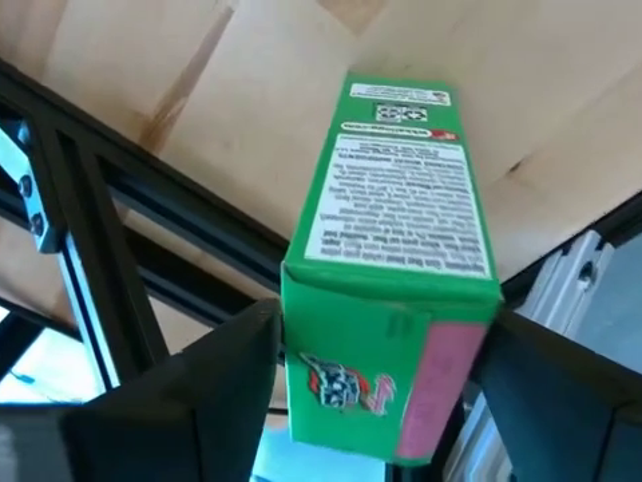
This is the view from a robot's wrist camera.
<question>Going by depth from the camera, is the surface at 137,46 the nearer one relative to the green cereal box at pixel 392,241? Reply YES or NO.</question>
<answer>NO</answer>
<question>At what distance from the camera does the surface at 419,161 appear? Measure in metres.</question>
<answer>Approximately 0.117 m.</answer>
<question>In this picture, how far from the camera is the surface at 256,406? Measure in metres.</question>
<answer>0.085 m, roughly.</answer>
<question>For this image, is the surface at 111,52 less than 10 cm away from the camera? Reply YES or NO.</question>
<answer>NO</answer>
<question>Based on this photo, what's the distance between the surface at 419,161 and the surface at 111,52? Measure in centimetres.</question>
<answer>Best guess: 14.8 cm.</answer>
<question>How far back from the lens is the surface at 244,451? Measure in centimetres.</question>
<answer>Maybe 7.9 cm.</answer>
